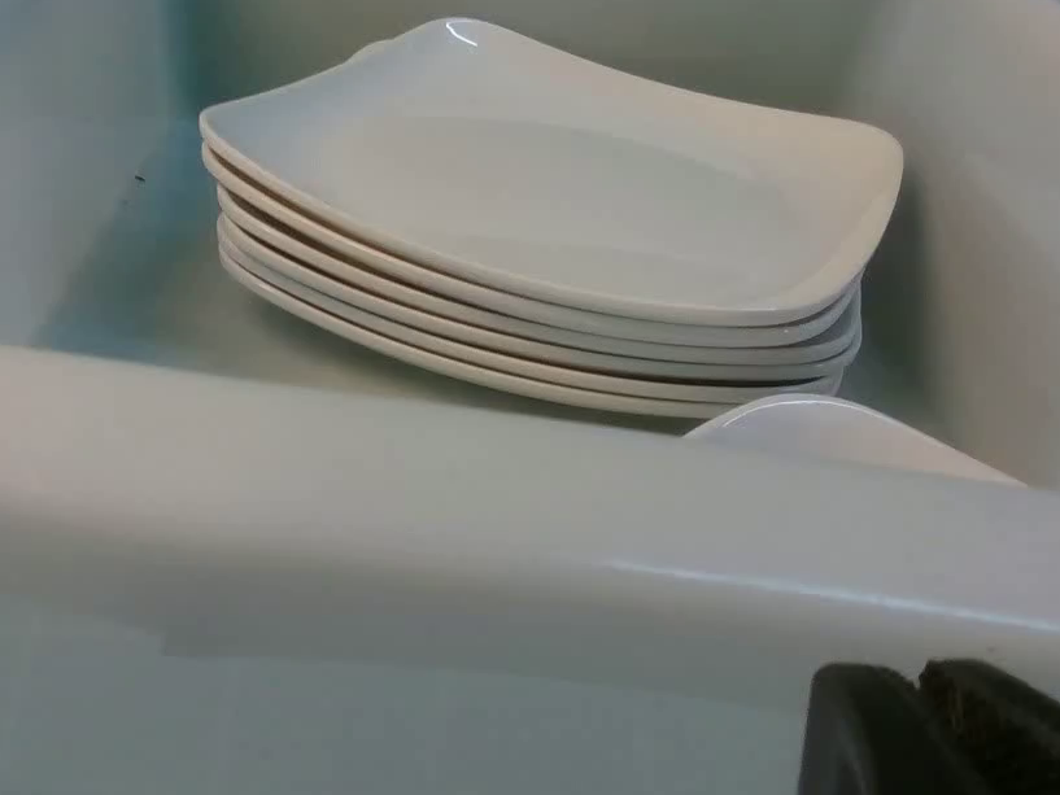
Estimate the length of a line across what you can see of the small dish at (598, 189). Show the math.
True size ≈ 23.3 cm
Edges: (261, 94), (868, 257)
Size in the image = √((868 - 261)² + (257 - 94)²) = 629 px
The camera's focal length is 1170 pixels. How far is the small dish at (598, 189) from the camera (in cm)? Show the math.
Depth = focal length × true size / size in the image = 1170 × 23.3 / 629 = 43.3 cm
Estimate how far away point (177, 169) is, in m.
0.546
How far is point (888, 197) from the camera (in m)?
0.441
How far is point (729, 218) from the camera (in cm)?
43.5
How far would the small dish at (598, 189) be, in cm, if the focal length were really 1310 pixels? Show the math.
Depth = focal length × true size / size in the image = 1310 × 23.3 / 629 = 48.5 cm
